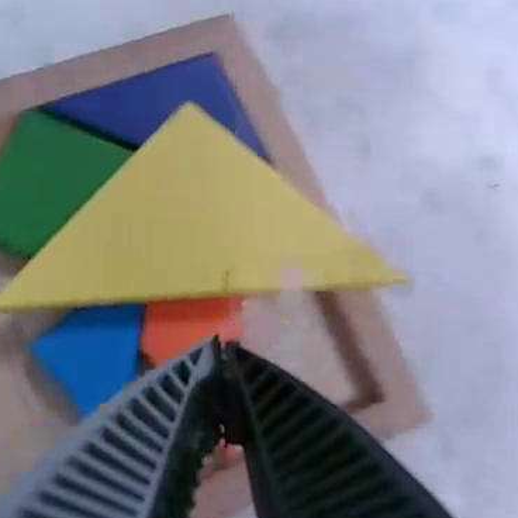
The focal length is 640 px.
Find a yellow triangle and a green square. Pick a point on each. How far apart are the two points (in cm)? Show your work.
Yellow triangle: at (196, 218), depth: about 14.4 cm
Green square: at (52, 165), depth: about 14.7 cm
Difference across the image: about 3.5 cm
Depth difference = 14.7 - 14.4 = 0.3 cm
Distance = sqrt(difference across the image^2 + depth difference^2) = sqrt(3.5^2 + 0.3^2) = 3.5 cm
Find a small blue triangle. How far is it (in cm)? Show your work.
Position in the image: (86, 352)
Opposite edges: (55, 382), (143, 316)
Span in the image = sqrt((143 - 55)^2 + (382 - 316)^2) = 110 px
Physical span: about 2.4 cm
Distance = focal length * physical span / span in the image = 640 * 2.4 / 110 = 14.0 cm
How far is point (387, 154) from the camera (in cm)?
16.5
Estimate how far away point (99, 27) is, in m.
0.161
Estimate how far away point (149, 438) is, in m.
0.095
